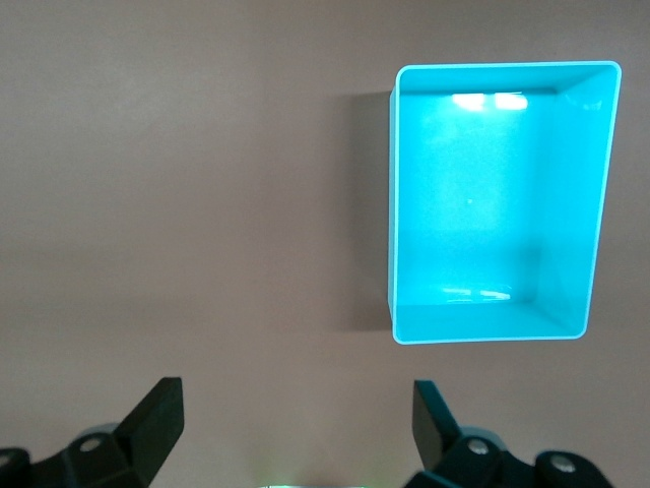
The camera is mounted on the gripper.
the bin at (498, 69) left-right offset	19.9 centimetres to the right
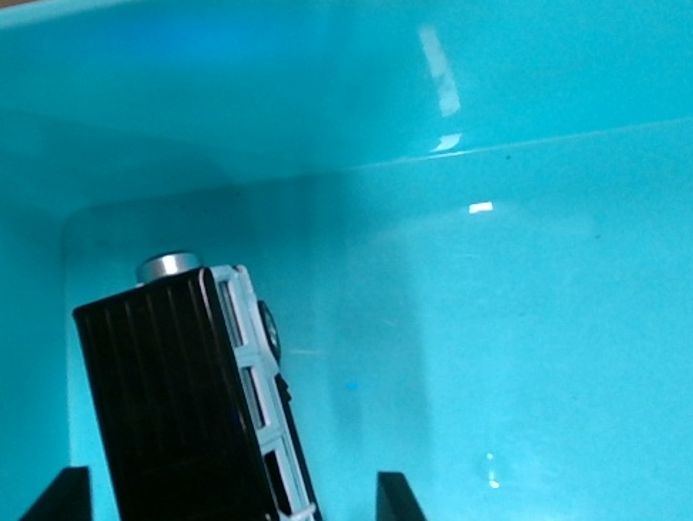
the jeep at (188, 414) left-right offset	1.3 centimetres to the left
